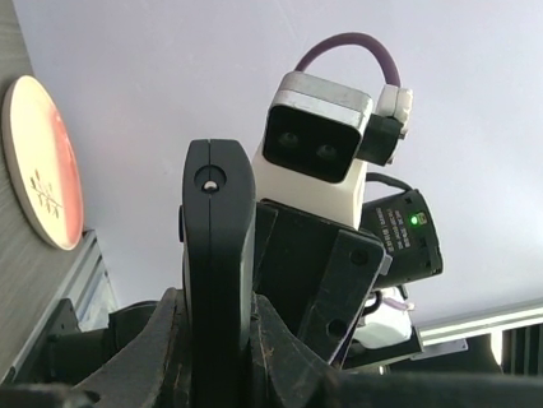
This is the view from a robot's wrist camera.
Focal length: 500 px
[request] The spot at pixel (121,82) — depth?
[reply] Around 27.3 in.
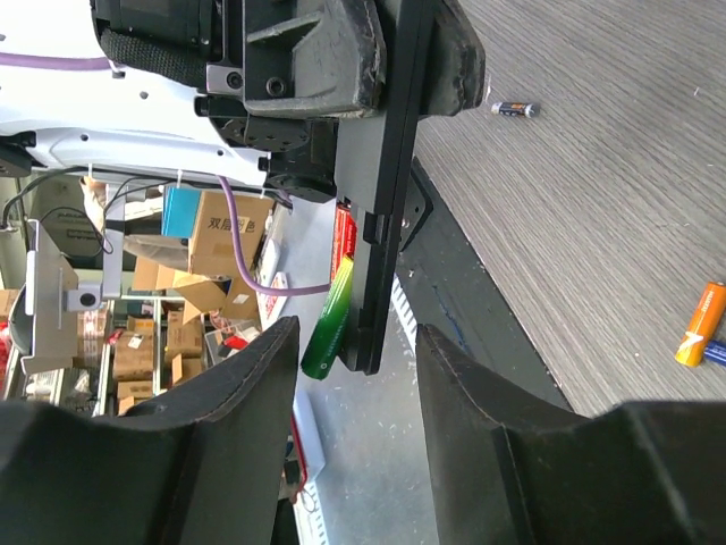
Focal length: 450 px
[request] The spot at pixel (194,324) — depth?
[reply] Around 140.4 in.
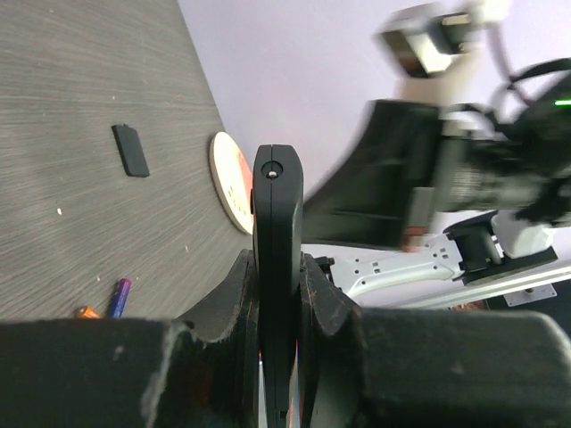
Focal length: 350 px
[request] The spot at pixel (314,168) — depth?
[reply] Around 31.2 in.
